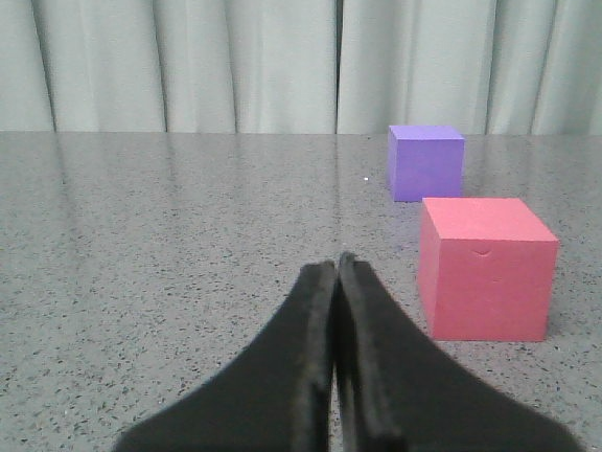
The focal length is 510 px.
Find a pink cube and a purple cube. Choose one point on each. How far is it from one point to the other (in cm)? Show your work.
Pink cube: pixel (488, 253), depth ≈ 25.9 cm
Purple cube: pixel (425, 154), depth ≈ 45.6 cm
Gap in the image plane ≈ 5.9 cm
Depth gap = 45.6 - 25.9 = 19.7 cm
Total distance = √(gap in the image plane² + depth gap²) = √(5.9² + 19.7²) = 20.6 cm
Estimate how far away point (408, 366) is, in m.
0.074
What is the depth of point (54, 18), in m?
0.675
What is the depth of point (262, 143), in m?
0.671
